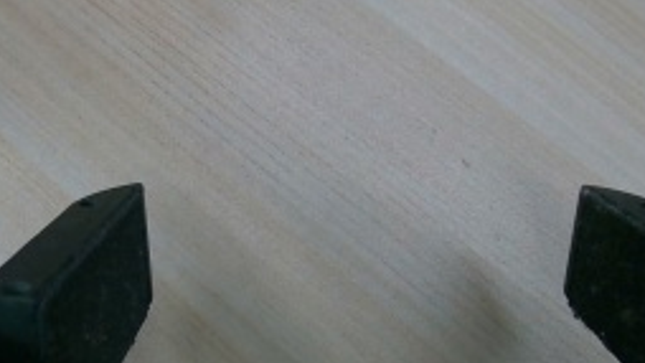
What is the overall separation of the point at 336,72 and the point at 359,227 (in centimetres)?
3.8

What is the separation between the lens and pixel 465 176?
128 mm

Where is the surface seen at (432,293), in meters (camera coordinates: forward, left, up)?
(0.120, -0.024, -0.024)

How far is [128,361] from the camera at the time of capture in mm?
110

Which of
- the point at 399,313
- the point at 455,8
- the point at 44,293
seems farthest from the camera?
the point at 455,8

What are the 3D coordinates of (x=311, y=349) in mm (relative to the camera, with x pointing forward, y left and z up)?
(114, 2, -35)

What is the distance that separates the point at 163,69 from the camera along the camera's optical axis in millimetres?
130

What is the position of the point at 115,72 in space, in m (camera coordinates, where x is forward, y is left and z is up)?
(0.129, 0.049, 0.026)

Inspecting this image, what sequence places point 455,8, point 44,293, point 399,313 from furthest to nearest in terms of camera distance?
1. point 455,8
2. point 399,313
3. point 44,293

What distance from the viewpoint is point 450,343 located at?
0.117 metres

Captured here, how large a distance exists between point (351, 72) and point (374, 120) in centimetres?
1.4

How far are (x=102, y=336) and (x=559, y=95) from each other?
116 millimetres

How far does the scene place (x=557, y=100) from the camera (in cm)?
13.6

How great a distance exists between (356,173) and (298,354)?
42 mm

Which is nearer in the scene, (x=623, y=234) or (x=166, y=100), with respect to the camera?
(x=623, y=234)

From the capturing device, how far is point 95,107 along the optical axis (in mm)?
126

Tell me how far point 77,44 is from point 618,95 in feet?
0.436

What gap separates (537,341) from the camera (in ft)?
0.389

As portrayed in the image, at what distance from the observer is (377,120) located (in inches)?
5.15

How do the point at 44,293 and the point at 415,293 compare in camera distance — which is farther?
the point at 415,293

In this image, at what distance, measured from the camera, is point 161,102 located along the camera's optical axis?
0.419ft

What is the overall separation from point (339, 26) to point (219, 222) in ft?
0.187

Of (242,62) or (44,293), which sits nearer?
(44,293)
